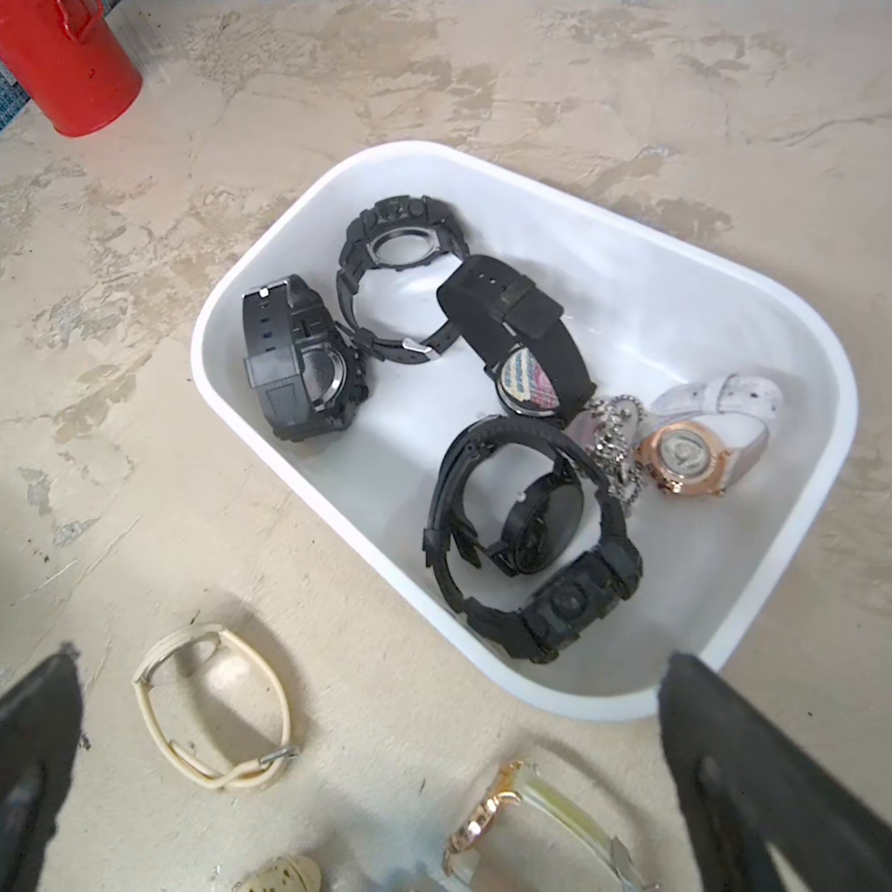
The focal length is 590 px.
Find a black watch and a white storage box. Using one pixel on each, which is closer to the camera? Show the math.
Black watch: pixel (408, 224), depth ≈ 30.7 cm
White storage box: pixel (675, 315), depth ≈ 25.5 cm
Compare the depths: 25.5 < 30.7
Closer: white storage box
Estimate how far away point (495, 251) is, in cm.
31.3
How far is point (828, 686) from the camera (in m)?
0.208
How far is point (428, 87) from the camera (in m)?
0.436
